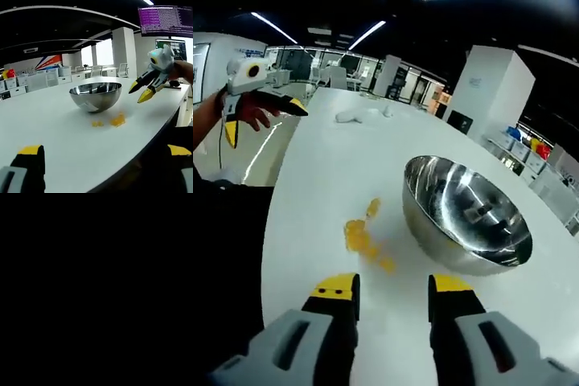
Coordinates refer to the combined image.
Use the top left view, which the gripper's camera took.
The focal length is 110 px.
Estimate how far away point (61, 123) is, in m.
0.341
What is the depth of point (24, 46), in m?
4.325
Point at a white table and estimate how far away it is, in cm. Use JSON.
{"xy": [24, 124], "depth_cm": 32.8}
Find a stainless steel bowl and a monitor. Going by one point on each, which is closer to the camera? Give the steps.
Stainless steel bowl: at (95, 96), depth ≈ 32.3 cm
Monitor: at (167, 21), depth ≈ 76.1 cm
Compare the depths: 32.3 < 76.1
Answer: stainless steel bowl
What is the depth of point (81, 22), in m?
3.546
